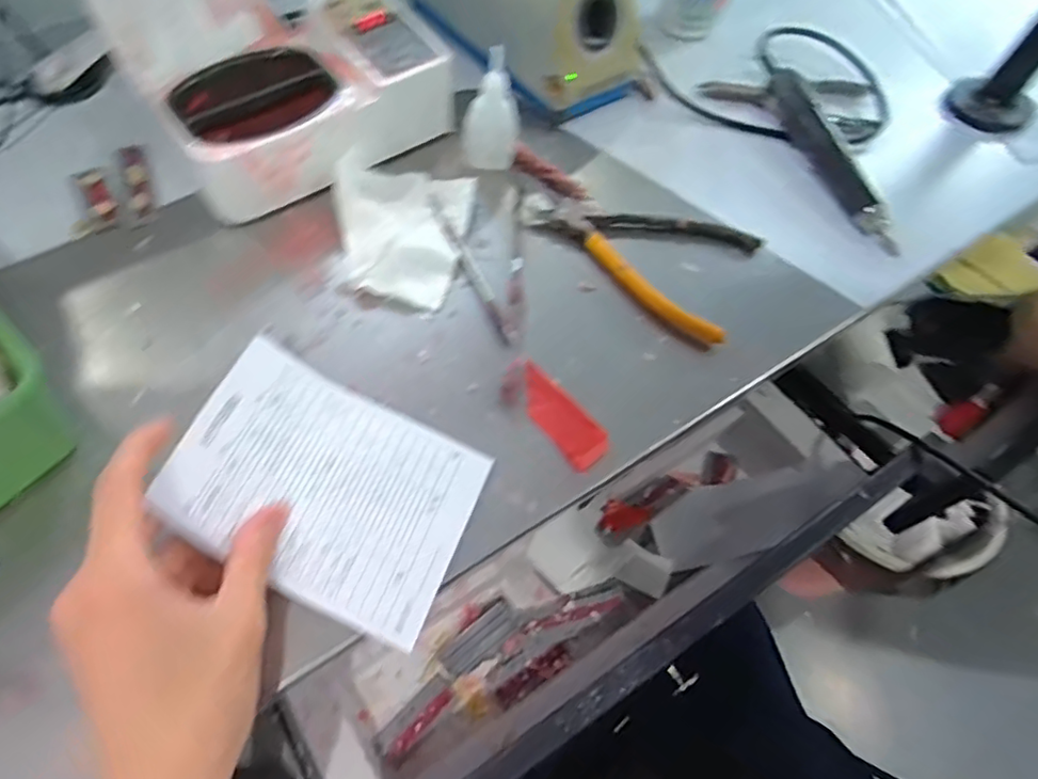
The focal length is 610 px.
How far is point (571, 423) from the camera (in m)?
0.342
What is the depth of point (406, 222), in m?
0.396
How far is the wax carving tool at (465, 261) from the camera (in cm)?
39.6
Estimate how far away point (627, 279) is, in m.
0.403
